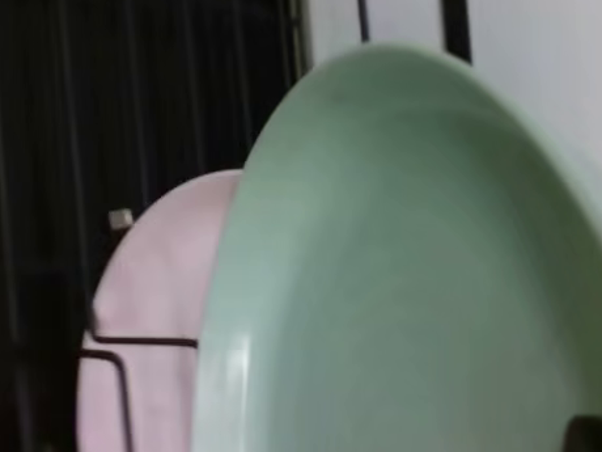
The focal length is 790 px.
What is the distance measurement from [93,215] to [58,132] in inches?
1.43

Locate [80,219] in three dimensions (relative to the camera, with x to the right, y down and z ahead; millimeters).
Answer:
(-92, -3, 338)

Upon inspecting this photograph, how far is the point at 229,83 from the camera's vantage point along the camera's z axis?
39.1 cm

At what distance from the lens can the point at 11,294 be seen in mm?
317

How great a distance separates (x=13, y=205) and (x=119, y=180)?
0.151 ft

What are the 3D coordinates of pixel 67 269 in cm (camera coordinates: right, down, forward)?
(-9.6, 1.8, 33.2)

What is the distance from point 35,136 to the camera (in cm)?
33.2

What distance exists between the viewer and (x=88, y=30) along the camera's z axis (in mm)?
352

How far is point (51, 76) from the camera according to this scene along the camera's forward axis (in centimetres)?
33.9

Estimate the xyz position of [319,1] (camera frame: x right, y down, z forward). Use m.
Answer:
(0.010, -0.119, 0.431)

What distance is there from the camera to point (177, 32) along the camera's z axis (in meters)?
0.38

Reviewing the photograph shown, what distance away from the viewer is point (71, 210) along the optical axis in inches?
13.23

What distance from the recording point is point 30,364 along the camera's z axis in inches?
12.50

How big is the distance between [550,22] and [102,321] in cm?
21.5

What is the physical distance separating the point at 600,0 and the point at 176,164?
19.0 centimetres

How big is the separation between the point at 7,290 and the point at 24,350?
0.03 metres

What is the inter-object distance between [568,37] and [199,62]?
0.549ft

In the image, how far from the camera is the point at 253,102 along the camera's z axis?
1.303ft
